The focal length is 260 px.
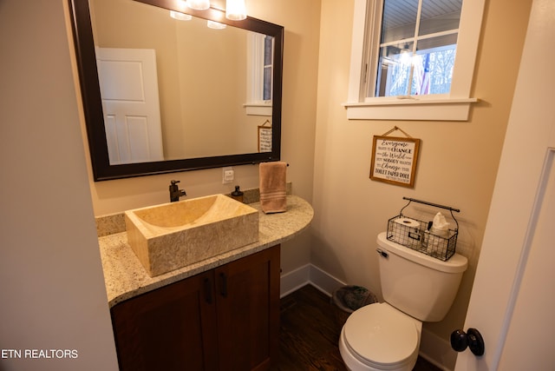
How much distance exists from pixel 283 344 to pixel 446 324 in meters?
1.00

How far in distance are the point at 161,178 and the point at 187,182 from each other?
146mm

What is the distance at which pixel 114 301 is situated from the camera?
2.73 ft

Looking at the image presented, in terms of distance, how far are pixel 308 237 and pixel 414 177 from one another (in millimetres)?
1032

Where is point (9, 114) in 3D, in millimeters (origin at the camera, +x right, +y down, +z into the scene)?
(-411, -109, 402)

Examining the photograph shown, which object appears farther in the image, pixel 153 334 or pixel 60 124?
pixel 153 334

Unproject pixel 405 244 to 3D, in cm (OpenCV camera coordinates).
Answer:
(72, 33, 147)

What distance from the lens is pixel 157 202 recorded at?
4.57 feet

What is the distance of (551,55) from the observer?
1.51ft

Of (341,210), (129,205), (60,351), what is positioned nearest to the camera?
(60,351)

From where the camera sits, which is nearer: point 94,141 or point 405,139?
point 94,141

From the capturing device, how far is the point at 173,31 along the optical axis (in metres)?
1.30

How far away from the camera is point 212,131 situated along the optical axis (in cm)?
154

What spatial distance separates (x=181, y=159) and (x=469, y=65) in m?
1.52

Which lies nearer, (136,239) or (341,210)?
(136,239)

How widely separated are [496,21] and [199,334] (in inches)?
74.8

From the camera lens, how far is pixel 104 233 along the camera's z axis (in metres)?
1.22

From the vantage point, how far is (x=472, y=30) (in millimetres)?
1237

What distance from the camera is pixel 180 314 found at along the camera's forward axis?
1033 mm

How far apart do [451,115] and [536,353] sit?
1153 mm

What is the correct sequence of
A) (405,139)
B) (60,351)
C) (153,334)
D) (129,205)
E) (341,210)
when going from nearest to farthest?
(60,351) → (153,334) → (129,205) → (405,139) → (341,210)

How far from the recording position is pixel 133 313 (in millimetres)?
908

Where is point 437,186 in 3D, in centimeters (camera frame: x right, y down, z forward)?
(90, 0, 146)
